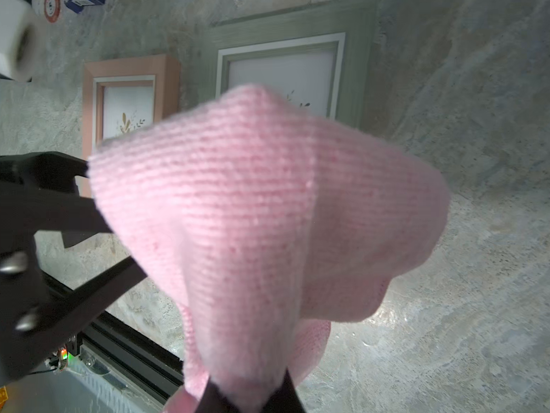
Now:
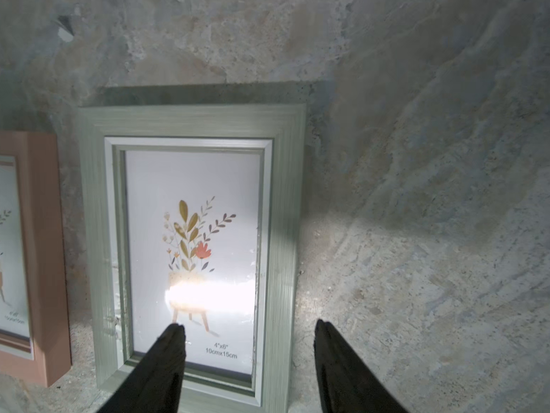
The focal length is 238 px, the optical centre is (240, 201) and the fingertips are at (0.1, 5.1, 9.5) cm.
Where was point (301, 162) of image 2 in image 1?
[368, 49]
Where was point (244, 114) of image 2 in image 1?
[325, 14]
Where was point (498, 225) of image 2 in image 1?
out of view
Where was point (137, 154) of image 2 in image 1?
[238, 64]
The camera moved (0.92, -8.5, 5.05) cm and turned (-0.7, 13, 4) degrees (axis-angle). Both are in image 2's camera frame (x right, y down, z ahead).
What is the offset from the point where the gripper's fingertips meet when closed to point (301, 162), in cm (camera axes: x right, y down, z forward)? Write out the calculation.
Same point in image 1: (368, 49)
Lens distortion: small, but non-square pixels can throw off triangulation
Estimated depth ≈ 13.0 cm
Right of the camera = (x - centre x) * depth / focal length = (301 - 240) * 13.0 / 238 = 3.3 cm
Down from the camera = (y - centre y) * depth / focal length = (162 - 201) * 13.0 / 238 = -2.1 cm
Offset = (right, down, depth) - fingertips = (3.3, -2.1, 13.0) - (0.1, 5.1, 9.5) = (3.2, -7.2, 3.5) cm
Between the fingers? no
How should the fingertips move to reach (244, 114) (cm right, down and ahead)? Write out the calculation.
Same point in image 1: (325, 14)
Lens distortion: small, but non-square pixels can throw off triangulation
Estimated depth ≈ 13.2 cm
Right of the camera ≈ 0.2 cm
Down from the camera ≈ -4.5 cm
Offset = (right, down, depth) - fingertips = (0.2, -4.5, 13.2) - (0.1, 5.1, 9.5) = (0.1, -9.6, 3.7) cm
Between the fingers? no
